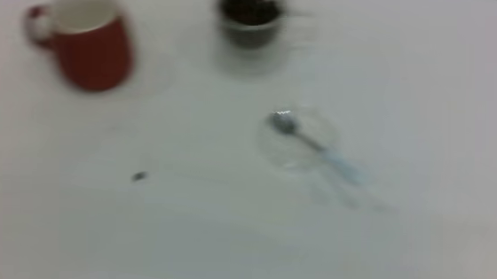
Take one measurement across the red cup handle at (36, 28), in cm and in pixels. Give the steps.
True size ≈ 4.5 cm
Endpoints: (34, 6), (38, 45)
Size in the image = √((38 - 34)² + (45 - 6)²) = 39 px
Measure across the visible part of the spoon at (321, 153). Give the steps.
True size ≈ 12.5 cm
Endpoints: (274, 112), (356, 185)
Size in the image = √((356 - 274)² + (185 - 112)²) = 110 px
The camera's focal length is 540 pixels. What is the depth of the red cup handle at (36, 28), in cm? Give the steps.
Depth = focal length · true size / size in the image = 540 · 4.5 / 39 = 62.3 cm
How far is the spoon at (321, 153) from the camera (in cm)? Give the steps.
Depth = focal length · true size / size in the image = 540 · 12.5 / 110 = 61.4 cm
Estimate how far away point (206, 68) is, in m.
0.64
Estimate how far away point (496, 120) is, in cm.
60.0
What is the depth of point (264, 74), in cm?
63.6
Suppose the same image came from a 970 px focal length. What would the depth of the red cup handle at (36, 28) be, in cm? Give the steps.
Depth = focal length · true size / size in the image = 970 · 4.5 / 39 = 111.9 cm
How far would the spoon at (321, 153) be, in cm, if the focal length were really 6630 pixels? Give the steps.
Depth = focal length · true size / size in the image = 6630 · 12.5 / 110 = 753.4 cm
